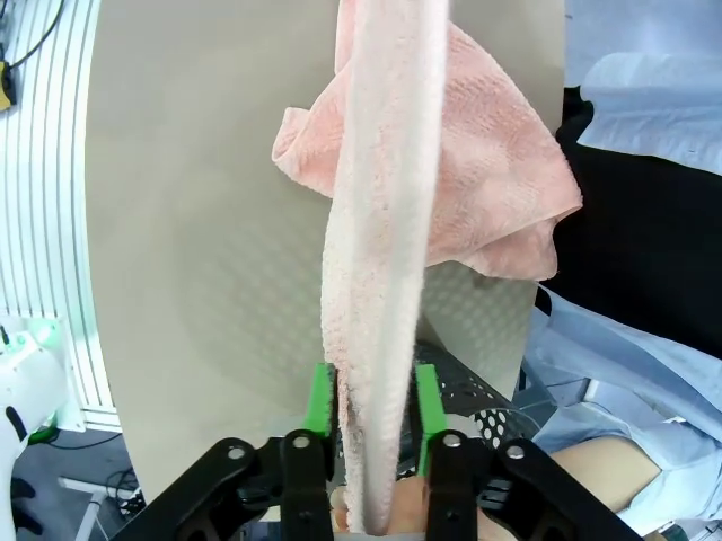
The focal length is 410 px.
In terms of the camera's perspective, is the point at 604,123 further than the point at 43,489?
No

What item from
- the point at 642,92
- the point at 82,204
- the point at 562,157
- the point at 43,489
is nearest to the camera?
the point at 642,92

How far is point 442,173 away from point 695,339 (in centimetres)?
33.1

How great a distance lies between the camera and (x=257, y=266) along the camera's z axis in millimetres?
461

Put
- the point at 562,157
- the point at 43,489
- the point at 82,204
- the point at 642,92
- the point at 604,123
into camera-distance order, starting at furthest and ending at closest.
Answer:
1. the point at 43,489
2. the point at 82,204
3. the point at 562,157
4. the point at 604,123
5. the point at 642,92

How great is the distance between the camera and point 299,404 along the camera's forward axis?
526 millimetres

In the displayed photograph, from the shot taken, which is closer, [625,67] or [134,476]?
[625,67]

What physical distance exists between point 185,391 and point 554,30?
0.693m

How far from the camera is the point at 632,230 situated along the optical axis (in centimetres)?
38.5

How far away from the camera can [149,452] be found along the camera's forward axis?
510mm

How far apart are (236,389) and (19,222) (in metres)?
0.478

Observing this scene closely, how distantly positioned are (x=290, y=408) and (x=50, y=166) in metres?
0.536

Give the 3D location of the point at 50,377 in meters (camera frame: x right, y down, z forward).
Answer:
(-0.548, 0.171, 0.546)

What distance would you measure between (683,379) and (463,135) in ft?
1.201

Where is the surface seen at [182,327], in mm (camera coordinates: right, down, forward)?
(-224, 60, 465)

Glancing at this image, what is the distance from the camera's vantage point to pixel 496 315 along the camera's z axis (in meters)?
0.541

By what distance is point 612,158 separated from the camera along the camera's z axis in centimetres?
40.8

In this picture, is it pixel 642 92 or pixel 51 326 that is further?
pixel 51 326

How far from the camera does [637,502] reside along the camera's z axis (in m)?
0.227

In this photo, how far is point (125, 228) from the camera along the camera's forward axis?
41.8cm

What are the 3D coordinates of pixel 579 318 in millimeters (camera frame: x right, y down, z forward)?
(259, 48, 443)

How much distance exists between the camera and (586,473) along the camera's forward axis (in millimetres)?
242

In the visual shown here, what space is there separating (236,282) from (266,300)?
42 mm
